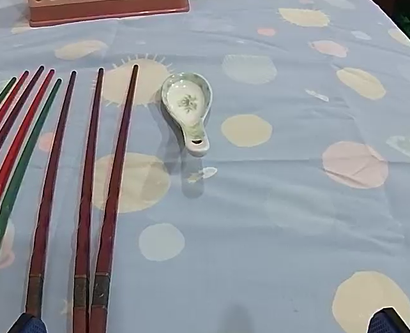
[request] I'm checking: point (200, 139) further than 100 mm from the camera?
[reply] yes
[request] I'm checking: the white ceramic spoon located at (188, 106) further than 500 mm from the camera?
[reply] no
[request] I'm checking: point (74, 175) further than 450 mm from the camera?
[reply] no
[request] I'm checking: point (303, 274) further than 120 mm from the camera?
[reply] yes
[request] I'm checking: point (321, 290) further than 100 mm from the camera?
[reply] yes
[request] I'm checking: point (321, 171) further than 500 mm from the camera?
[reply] no
